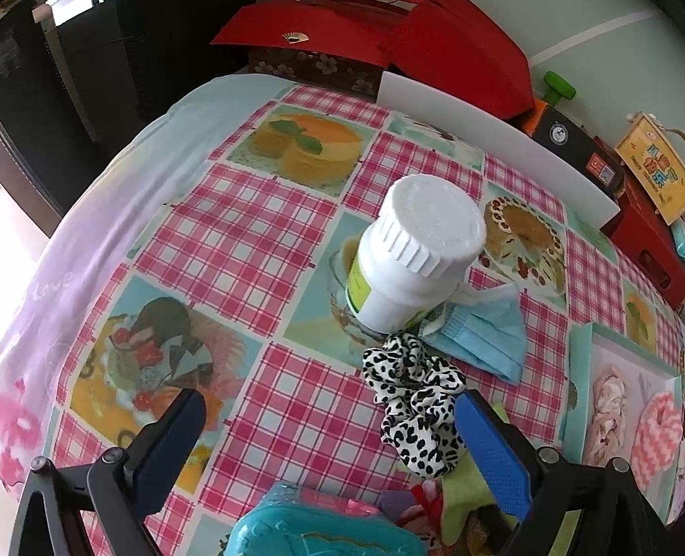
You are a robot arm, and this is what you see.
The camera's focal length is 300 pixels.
Let me know the depth of the white tray at (579, 376). Use meters.
Answer:
0.189 meters.
depth from camera for the white pill bottle at (407, 259)
Use meters.
Answer:
0.128 meters.
Please compute the straight-line distance between the white tray at (579, 376) and the blue face mask at (482, 335). Use meters.
Answer:
0.118 meters.
